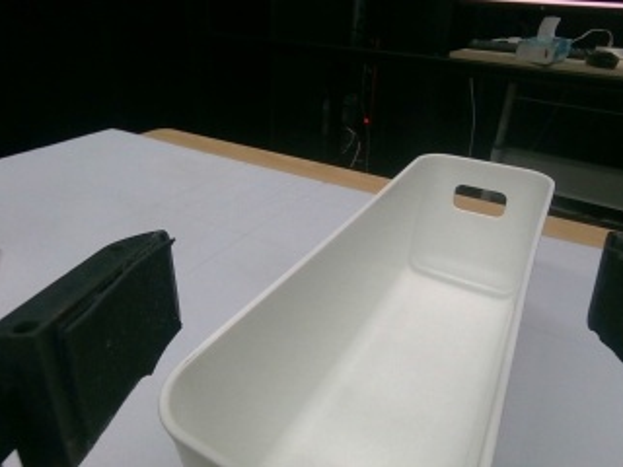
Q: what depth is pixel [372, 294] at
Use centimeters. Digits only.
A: 29.3
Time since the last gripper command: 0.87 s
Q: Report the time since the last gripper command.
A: 0.87 s
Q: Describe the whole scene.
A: A long, empty white bin sits on a table with a pale covering and a wood-coloured edge, with dark gripper fingers at the left and right of the view. The background is mostly dark, with a small red light and some cables. At the upper right, another desk holds a tissue pack and other items.
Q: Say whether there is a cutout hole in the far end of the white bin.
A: Yes, there is.
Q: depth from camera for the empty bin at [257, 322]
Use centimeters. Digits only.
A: 17.5
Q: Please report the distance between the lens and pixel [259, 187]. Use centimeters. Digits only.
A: 50.5
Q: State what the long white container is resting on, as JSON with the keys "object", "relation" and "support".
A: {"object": "long white container", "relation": "on", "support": "table"}
